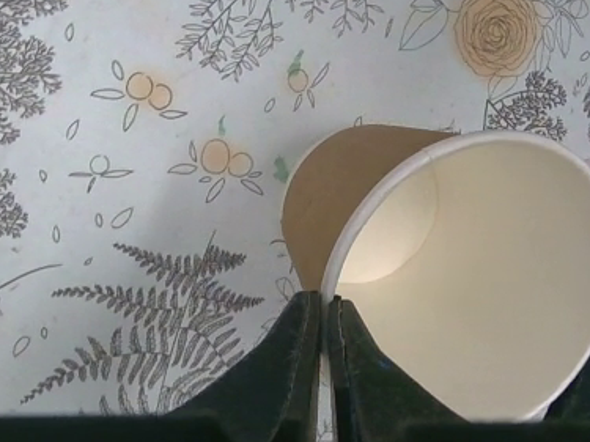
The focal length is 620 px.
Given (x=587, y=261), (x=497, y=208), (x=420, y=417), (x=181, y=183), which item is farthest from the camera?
(x=181, y=183)

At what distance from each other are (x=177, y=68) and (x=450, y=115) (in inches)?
4.42

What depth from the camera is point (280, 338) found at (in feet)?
0.369

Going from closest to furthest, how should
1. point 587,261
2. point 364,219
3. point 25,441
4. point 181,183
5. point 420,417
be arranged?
point 25,441 → point 420,417 → point 364,219 → point 587,261 → point 181,183

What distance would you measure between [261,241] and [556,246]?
0.374ft

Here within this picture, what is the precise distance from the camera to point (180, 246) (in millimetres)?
239

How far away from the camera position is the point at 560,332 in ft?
0.569

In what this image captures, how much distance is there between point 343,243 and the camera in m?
0.137

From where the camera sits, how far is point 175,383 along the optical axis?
0.247 m

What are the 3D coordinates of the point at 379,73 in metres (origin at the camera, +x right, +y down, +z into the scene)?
(0.034, -0.059, 0.246)

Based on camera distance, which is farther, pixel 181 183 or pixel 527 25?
pixel 527 25

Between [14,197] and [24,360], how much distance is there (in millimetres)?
61

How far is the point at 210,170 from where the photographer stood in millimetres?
237

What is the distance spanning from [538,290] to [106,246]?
0.499 feet

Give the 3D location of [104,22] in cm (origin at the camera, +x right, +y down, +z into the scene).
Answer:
(-6.6, -6.9, 21.9)

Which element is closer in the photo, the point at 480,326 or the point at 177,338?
the point at 480,326

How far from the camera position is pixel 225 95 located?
23.3cm

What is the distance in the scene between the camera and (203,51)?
9.01 inches

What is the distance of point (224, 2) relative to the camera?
22.8cm

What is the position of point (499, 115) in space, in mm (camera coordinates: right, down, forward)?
(88, -45, 262)

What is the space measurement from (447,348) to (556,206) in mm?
57

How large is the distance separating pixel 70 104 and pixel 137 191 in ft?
0.124

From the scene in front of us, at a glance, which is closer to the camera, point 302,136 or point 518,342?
point 518,342
